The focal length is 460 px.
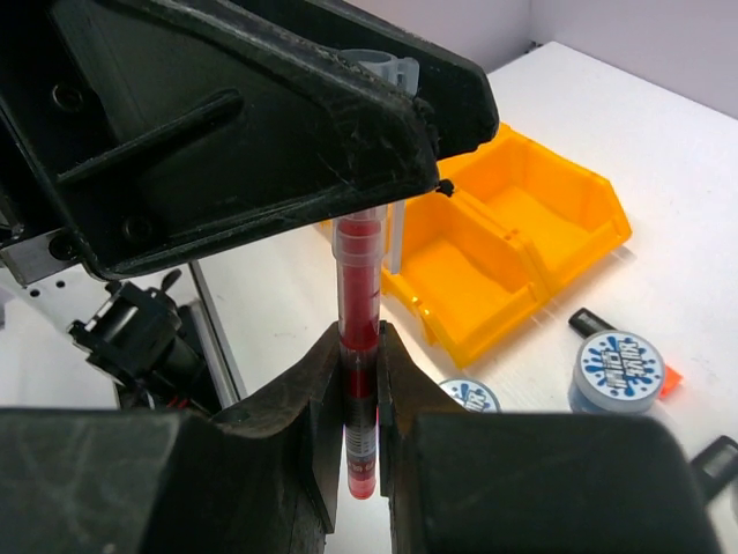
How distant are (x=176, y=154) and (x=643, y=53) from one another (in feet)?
2.473

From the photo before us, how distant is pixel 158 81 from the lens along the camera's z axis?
0.087 metres

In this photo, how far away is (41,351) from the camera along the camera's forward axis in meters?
0.606

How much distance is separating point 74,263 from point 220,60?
67 millimetres

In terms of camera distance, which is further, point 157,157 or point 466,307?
point 466,307

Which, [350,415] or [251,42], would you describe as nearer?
[251,42]

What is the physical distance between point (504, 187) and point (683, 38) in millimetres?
308

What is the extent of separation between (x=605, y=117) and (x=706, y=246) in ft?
0.818

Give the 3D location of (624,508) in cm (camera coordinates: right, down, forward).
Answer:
(1.7, 1.5, 2.9)

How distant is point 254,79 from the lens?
76 mm

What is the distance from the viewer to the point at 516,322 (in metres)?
0.439

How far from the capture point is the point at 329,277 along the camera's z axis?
56.8 centimetres

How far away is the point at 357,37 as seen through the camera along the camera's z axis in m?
0.091

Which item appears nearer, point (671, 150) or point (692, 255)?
point (692, 255)

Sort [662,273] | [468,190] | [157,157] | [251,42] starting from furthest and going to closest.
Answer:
[468,190], [662,273], [157,157], [251,42]

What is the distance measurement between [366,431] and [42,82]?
11.3 centimetres

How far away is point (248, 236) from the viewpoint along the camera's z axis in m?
0.092

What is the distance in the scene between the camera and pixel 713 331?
413mm

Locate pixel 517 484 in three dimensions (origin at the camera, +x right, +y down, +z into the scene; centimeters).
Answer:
(1.0, 1.4, 3.0)

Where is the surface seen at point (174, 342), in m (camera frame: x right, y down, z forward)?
(-0.198, 0.067, 0.467)

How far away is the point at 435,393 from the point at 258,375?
0.450m

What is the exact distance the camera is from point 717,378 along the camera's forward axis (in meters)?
0.388

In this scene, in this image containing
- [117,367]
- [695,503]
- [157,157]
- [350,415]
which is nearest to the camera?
[695,503]
